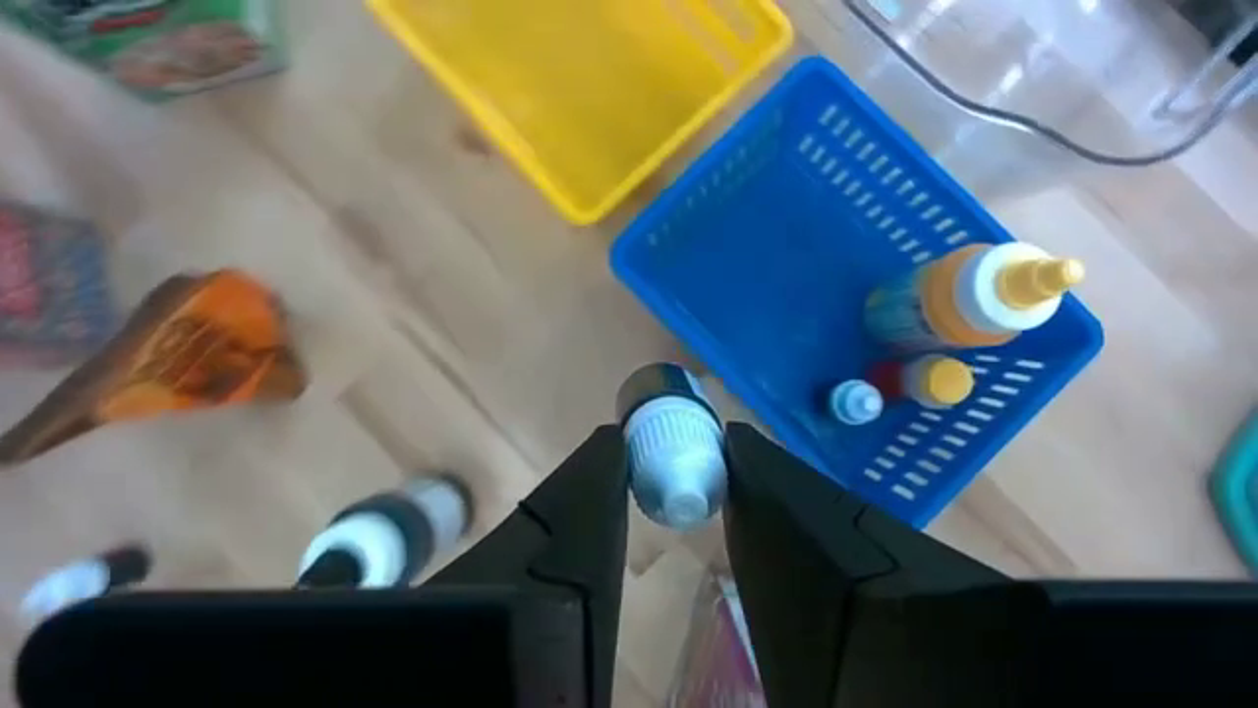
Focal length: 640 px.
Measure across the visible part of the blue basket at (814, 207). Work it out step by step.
Physical span ≈ 11.1 cm
Edges: (749, 404), (962, 189)
Span in the image = sqrt((962 - 749)^2 + (404 - 189)^2) = 303 px
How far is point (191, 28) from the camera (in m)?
0.258
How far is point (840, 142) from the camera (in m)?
0.263
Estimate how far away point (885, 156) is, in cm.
24.8
